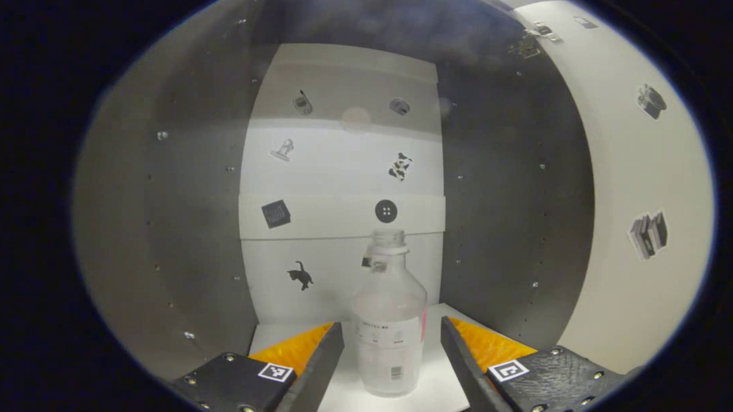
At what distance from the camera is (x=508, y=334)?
0.216m

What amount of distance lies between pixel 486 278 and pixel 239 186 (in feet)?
1.385

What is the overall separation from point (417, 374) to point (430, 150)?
1.349 feet

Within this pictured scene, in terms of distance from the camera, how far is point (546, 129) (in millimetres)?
178

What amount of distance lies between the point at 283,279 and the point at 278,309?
68mm

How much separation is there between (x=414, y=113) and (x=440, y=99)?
85 mm

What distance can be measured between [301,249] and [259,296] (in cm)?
12.6

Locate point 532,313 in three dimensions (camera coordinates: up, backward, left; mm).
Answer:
(-162, -187, -213)

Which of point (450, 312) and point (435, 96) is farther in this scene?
point (435, 96)

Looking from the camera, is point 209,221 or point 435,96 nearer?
point 209,221

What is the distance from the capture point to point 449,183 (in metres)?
0.386

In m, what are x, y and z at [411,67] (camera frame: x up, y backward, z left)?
(0.366, -0.394, -0.091)

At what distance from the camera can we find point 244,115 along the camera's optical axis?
272 millimetres

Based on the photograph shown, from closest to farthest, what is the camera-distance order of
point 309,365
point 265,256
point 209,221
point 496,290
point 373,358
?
point 309,365 < point 373,358 < point 209,221 < point 496,290 < point 265,256

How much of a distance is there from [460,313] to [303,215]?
348 millimetres

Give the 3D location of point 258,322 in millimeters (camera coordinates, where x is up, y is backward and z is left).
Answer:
(-232, -301, 204)

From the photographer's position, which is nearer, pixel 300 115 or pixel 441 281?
pixel 300 115

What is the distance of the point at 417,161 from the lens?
0.389 metres

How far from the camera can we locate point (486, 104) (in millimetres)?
277

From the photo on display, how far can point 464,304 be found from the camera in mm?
328

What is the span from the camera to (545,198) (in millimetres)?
191

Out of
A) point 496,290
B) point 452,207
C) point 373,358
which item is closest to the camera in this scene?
point 373,358

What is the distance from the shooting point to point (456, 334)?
10.7 centimetres
